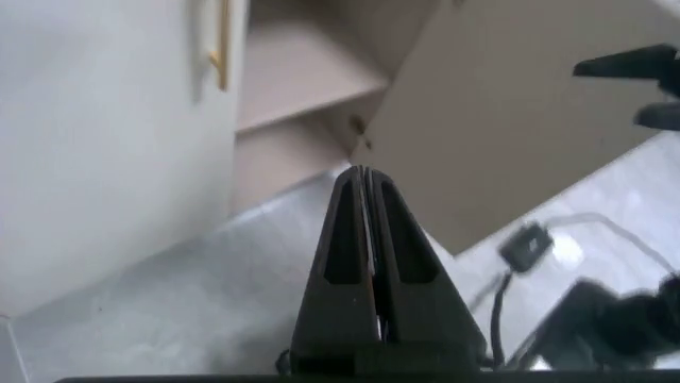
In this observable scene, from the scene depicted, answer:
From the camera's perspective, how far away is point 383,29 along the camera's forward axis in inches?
27.47

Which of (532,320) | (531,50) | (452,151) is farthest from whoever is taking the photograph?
(532,320)

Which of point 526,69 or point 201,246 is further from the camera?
point 201,246

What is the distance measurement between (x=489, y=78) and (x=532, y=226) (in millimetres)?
874

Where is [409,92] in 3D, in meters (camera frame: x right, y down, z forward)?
(0.141, -0.211, 0.703)

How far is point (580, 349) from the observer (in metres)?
0.485

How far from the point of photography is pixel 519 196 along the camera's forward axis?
2.127ft

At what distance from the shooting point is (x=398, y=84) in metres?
0.716

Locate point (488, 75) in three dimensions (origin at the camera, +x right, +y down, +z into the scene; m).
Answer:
(0.247, -0.202, 0.576)

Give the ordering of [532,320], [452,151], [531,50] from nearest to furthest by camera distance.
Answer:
[531,50]
[452,151]
[532,320]

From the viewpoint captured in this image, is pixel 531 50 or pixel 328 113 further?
pixel 328 113

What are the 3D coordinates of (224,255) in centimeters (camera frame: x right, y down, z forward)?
(-26.9, 13.9, 80.3)

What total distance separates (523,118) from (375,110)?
1.073 feet

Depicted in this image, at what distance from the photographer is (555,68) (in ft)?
1.641

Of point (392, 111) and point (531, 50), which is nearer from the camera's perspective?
point (531, 50)

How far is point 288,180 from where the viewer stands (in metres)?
0.836

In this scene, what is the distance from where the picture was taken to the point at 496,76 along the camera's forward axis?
56.7 centimetres

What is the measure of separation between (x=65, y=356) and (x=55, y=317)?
3.00 inches

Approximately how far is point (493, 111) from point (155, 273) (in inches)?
29.52

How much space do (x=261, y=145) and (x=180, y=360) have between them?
1.656ft

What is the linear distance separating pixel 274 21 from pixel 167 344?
2.284ft

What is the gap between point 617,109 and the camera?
46.8 cm

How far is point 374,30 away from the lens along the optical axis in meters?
0.716
